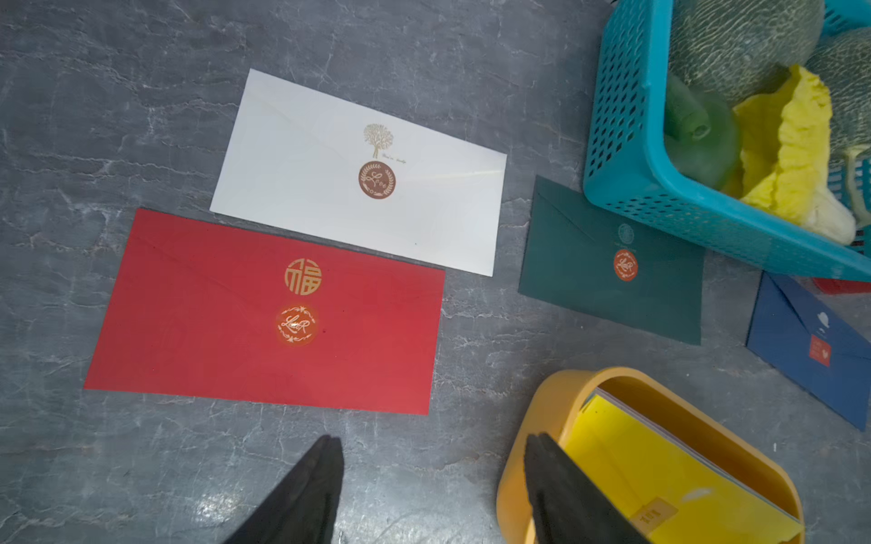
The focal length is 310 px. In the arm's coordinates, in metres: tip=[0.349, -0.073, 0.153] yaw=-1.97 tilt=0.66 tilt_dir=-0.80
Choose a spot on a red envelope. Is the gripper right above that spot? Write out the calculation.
Red envelope: pixel (267, 316)
Where the gripper would land: (377, 369)
Offset right in the image ≈ -0.078 m
Offset up in the image ≈ 0.039 m
Image right, in the arm's axes = (cos(yaw), sin(yaw)) = (cos(-1.97), sin(-1.97)) = (-0.389, -0.921)
Image up, in the arm's axes = (-sin(yaw), cos(yaw)) = (0.921, -0.389)
Move = offset right × image right + offset up × image up = -0.078 × (-0.389, -0.921) + 0.039 × (0.921, -0.389) = (0.066, 0.057) m
Target = tip + move = (0.349, -0.073) + (0.066, 0.057) = (0.415, -0.016) m
Length of the move = √(0.066² + 0.057²) = 0.087 m
Lined up (within 0.02 m)? 0.087 ≥ 0.02, so no
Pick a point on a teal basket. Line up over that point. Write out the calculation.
Teal basket: pixel (627, 155)
Where the gripper would land: (377, 369)
Offset right in the image ≈ 0.176 m
Offset up in the image ≈ 0.151 m
Image right, in the arm's axes = (cos(yaw), sin(yaw)) = (cos(-1.97), sin(-1.97)) = (-0.389, -0.921)
Image up, in the arm's axes = (-sin(yaw), cos(yaw)) = (0.921, -0.389)
Move = offset right × image right + offset up × image up = 0.176 × (-0.389, -0.921) + 0.151 × (0.921, -0.389) = (0.071, -0.221) m
Target = tip + move = (0.349, -0.073) + (0.071, -0.221) = (0.420, -0.294) m
Length of the move = √(0.071² + (-0.221)²) = 0.232 m
Lined up already (within 0.02 m)? 0.232 ≥ 0.02, so no
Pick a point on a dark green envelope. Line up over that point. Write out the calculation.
Dark green envelope: pixel (613, 264)
Where the gripper would land: (377, 369)
Offset right in the image ≈ 0.231 m
Offset up in the image ≈ 0.086 m
Image right, in the arm's axes = (cos(yaw), sin(yaw)) = (cos(-1.97), sin(-1.97)) = (-0.389, -0.921)
Image up, in the arm's axes = (-sin(yaw), cos(yaw)) = (0.921, -0.389)
Move = offset right × image right + offset up × image up = 0.231 × (-0.389, -0.921) + 0.086 × (0.921, -0.389) = (-0.011, -0.246) m
Target = tip + move = (0.349, -0.073) + (-0.011, -0.246) = (0.338, -0.319) m
Length of the move = √((-0.011)² + (-0.246)²) = 0.246 m
Lined up already (within 0.02 m)? 0.246 ≥ 0.02, so no
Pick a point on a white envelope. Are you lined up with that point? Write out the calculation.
White envelope: pixel (358, 173)
Where the gripper would land: (377, 369)
Offset right in the image ≈ -0.019 m
Offset up in the image ≈ 0.145 m
Image right, in the arm's axes = (cos(yaw), sin(yaw)) = (cos(-1.97), sin(-1.97)) = (-0.389, -0.921)
Image up, in the arm's axes = (-sin(yaw), cos(yaw)) = (0.921, -0.389)
Move = offset right × image right + offset up × image up = -0.019 × (-0.389, -0.921) + 0.145 × (0.921, -0.389) = (0.141, -0.039) m
Target = tip + move = (0.349, -0.073) + (0.141, -0.039) = (0.490, -0.112) m
Length of the move = √(0.141² + (-0.039)²) = 0.146 m
Lined up (within 0.02 m)? 0.146 ≥ 0.02, so no
